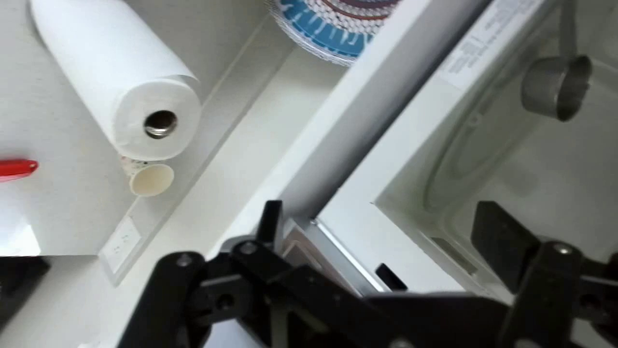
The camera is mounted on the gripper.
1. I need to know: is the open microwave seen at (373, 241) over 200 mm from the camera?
Yes
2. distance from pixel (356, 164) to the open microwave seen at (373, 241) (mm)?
About 78 mm
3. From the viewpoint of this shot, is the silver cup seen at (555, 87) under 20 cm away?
No
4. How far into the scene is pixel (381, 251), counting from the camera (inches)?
About 11.2 in
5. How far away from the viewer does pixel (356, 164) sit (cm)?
About 33.3 cm
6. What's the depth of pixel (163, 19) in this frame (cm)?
About 64.7 cm
